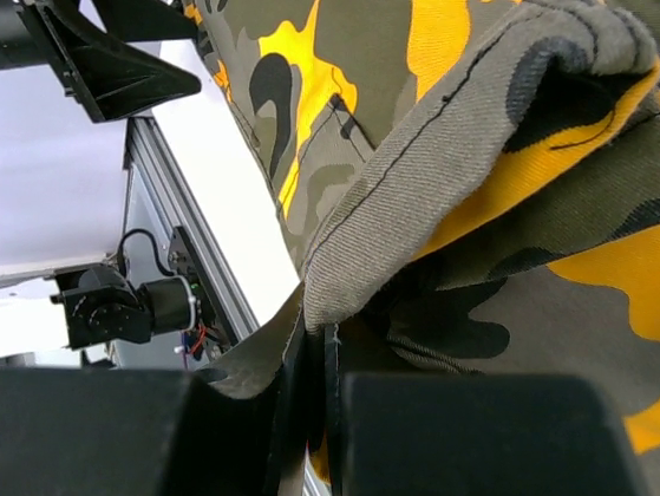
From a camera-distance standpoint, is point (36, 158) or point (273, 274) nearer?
point (273, 274)

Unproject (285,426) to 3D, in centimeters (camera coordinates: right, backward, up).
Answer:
(-0.6, -5.8, -2.2)

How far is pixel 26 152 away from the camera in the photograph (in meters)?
0.651

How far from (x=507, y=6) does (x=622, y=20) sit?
0.360 ft

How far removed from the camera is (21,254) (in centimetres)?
77.0

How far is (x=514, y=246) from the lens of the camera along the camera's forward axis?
0.417ft

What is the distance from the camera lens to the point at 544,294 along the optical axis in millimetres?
181

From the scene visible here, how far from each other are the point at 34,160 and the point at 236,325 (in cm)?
42.3

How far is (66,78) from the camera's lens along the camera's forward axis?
337 mm

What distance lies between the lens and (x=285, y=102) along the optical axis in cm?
32.2

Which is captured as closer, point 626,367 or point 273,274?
point 626,367

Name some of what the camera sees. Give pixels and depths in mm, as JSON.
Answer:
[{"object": "trousers", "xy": [462, 150], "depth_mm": 88}]

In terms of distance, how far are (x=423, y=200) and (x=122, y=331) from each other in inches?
18.12

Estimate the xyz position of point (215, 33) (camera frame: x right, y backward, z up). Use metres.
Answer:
(-0.095, -0.382, 0.178)

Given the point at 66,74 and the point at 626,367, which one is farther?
the point at 66,74

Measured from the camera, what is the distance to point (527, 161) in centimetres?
9.8

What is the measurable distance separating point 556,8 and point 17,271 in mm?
902

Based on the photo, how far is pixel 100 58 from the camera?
0.331m
